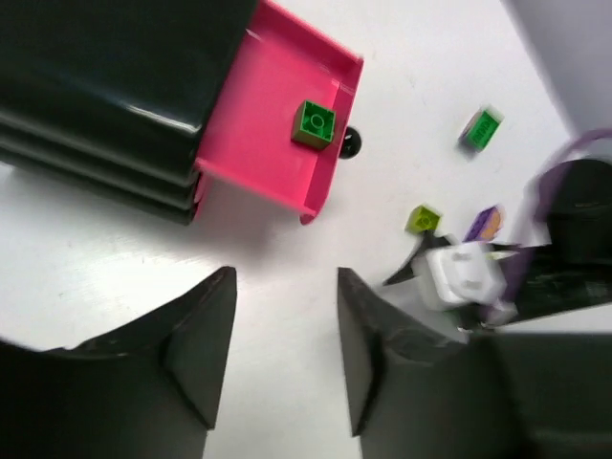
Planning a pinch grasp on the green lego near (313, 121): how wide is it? 3.6 cm
